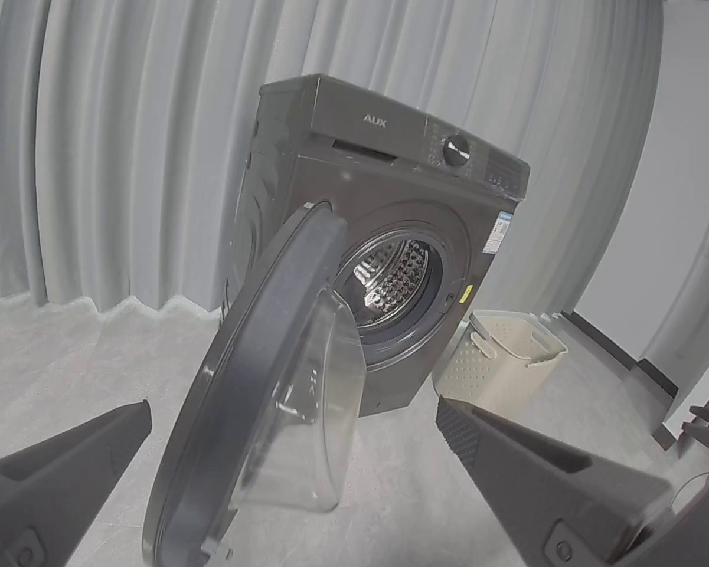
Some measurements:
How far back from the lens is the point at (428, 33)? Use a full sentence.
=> The z-distance from the camera to the point at (428, 33) is 0.851 metres.
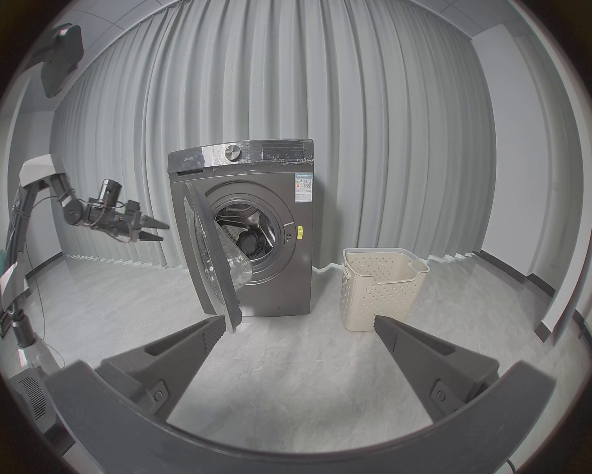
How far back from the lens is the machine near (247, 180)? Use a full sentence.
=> The z-distance from the camera to the machine near (247, 180) is 0.567 metres.
